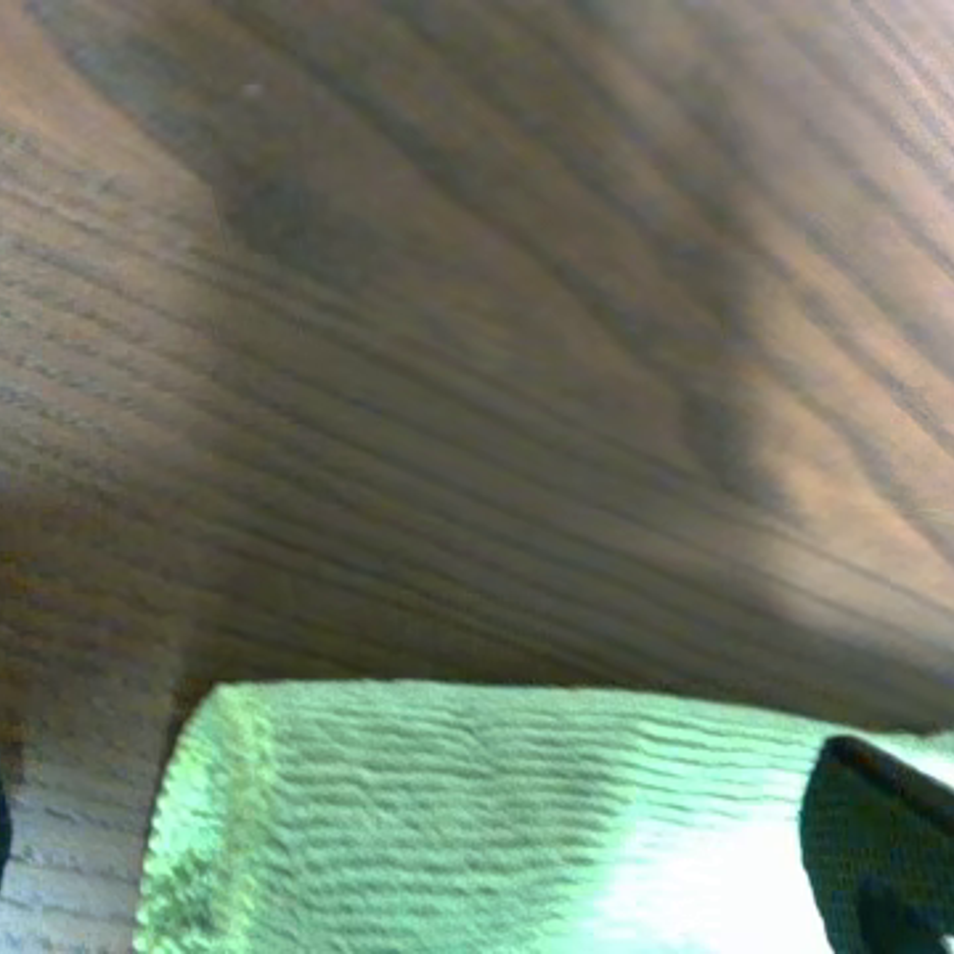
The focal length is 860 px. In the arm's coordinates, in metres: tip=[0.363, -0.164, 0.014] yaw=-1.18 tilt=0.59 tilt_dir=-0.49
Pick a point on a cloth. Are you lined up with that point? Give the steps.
Cloth: at (396, 817)
Where the gripper would land: (365, 769)
Error right in the image: about 0.003 m
Error up in the image: about -0.006 m
Image right, in the arm's axes = (cos(yaw), sin(yaw)) = (cos(-1.18), sin(-1.18)) = (0.381, -0.925)
Image up, in the arm's axes = (-sin(yaw), cos(yaw)) = (0.925, 0.381)
Move = error right * image right + error up * image up = 0.003 * (0.381, -0.925) + (-0.006) * (0.925, 0.381) = (-0.004, -0.005) m
Target = tip + move = (0.363, -0.164) + (-0.004, -0.005) = (0.359, -0.169) m
Length of the move = sqrt((-0.004)^2 + (-0.005)^2) = 0.006 m
Lined up (within 0.02 m)? 0.006 < 0.02, so yes
